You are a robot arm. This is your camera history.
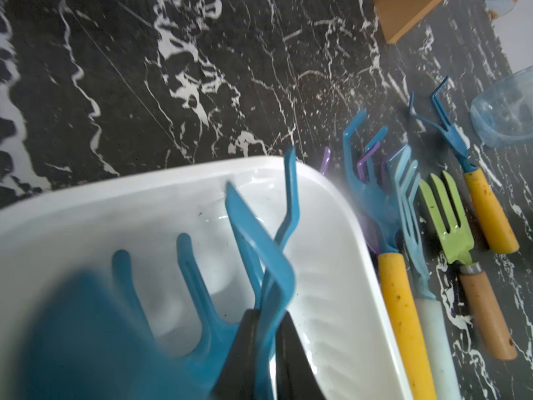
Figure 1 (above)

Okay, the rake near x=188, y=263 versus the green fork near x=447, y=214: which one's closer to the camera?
the rake

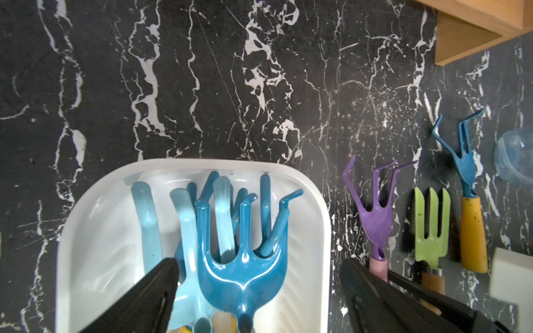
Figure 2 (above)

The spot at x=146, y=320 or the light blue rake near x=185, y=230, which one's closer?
the spot at x=146, y=320

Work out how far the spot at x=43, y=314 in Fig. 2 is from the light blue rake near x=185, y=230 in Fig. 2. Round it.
~14 cm

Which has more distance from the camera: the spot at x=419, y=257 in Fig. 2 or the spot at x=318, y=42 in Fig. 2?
the spot at x=419, y=257 in Fig. 2

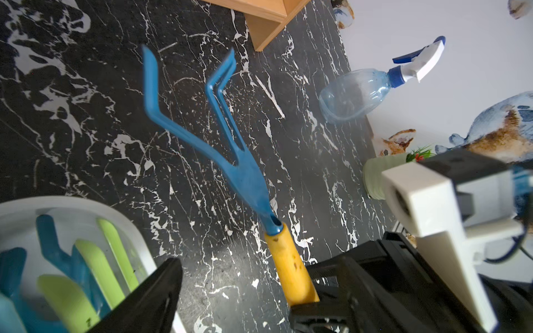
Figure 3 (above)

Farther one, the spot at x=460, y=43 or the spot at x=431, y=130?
the spot at x=431, y=130

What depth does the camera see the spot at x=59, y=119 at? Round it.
~15 cm

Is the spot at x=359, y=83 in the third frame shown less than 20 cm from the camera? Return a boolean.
false

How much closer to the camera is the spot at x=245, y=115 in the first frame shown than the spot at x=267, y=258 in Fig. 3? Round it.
8 cm

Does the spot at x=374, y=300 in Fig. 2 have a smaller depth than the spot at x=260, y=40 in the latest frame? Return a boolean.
true

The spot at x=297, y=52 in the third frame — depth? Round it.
~37 cm

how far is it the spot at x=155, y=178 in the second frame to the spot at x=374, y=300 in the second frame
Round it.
~16 cm

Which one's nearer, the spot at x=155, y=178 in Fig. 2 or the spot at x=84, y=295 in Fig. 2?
the spot at x=84, y=295 in Fig. 2

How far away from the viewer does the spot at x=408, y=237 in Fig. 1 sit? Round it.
~18 cm

